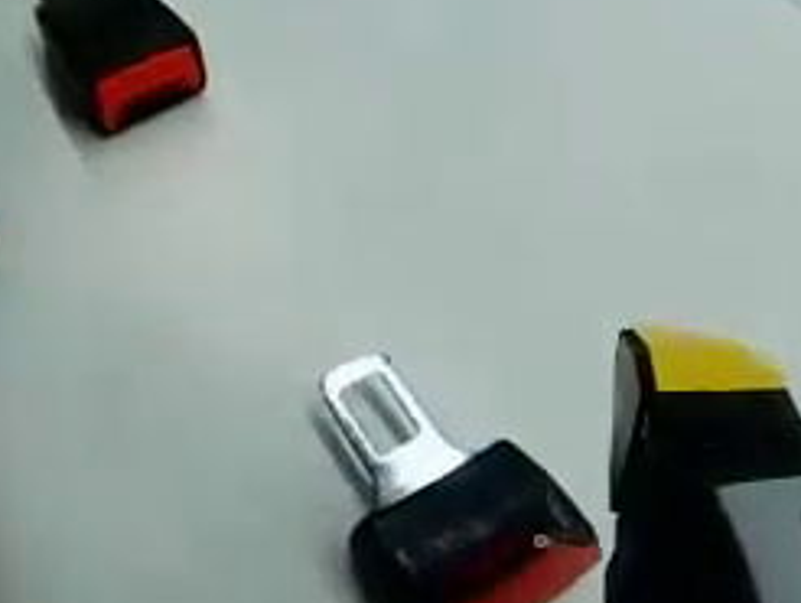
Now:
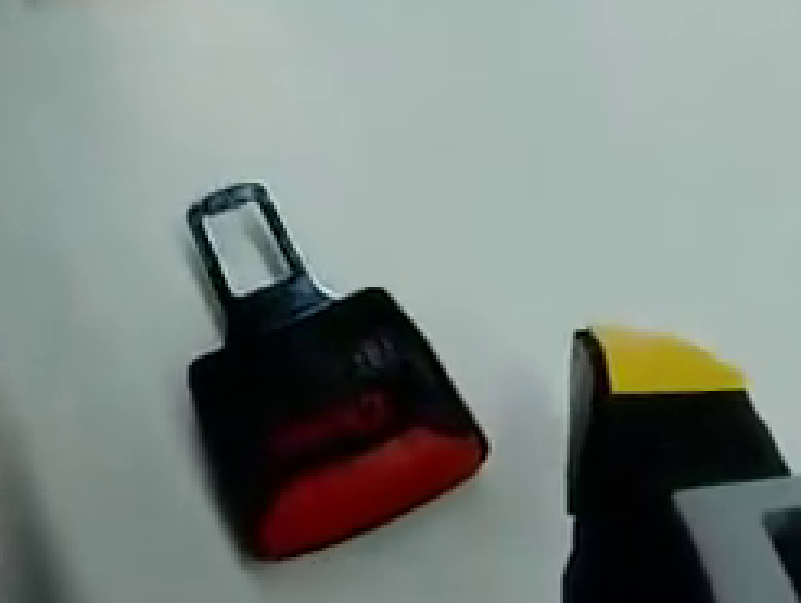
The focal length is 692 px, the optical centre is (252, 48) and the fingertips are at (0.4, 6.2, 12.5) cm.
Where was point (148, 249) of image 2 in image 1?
[274, 421]
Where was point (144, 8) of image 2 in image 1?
[219, 176]
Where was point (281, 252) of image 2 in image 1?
[409, 416]
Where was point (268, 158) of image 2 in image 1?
[369, 324]
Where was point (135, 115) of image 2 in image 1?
[233, 289]
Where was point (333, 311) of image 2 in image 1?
[472, 465]
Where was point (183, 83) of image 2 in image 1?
[275, 255]
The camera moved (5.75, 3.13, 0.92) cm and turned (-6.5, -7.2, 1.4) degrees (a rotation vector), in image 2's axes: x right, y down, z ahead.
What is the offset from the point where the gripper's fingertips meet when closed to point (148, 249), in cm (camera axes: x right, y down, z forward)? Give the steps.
Same point in image 1: (274, 421)
Lens distortion: large, but it mostly cancels out here
Corrected for the turn = (274, 421) rotated by (6.5, 7.2, -1.4) degrees = (366, 327)
Shift in x = 366 − 148 = 218 px
Pixels from centre = 366 − 252 = 114 px
Depth = (focal length × move right − pixels from centre × move ahead) / shift = (692 × 5.75 − 114 × 0.92) / 218 = (3979 − 104.88) / 218 = 3874.12 / 218 = 17.8 cm
Right of the camera ≈ -2.8 cm
Down from the camera ≈ 5.4 cm
Offset = (right, down, depth) − fingertips = (-2.8, 5.4, 17.8) − (0.4, 6.2, 12.5) = (-3.2, -0.8, 5.3) cm
Between the fingers? no
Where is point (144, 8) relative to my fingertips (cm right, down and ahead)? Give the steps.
Same point in image 1: (219, 176)
Lens distortion: small
Corrected for the turn = (219, 176) rotated by (6.5, 7.2, -1.4) degrees = (308, 96)
Shift in x = 308 − 144 = 164 px
Pixels from centre = 308 − 252 = 56 px
Depth = (focal length × move right − pixels from centre × move ahead) / shift = (692 × 5.75 − 56 × 0.92) / 164 = (3979 − 51.52) / 164 = 3927.48 / 164 = 23.9 cm
Right of the camera = (x − centre x) × depth / focal length = (144 − 252) × 23.9 / 692 = -3.7 cm
Down from the camera = (y − centre y) × depth / focal length = (8 − 48) × 23.9 / 692 = -1.4 cm
Offset = (right, down, depth) − fingertips = (-3.7, -1.4, 23.9) − (0.4, 6.2, 12.5) = (-4.1, -7.6, 11.4) cm
Between the fingers? no
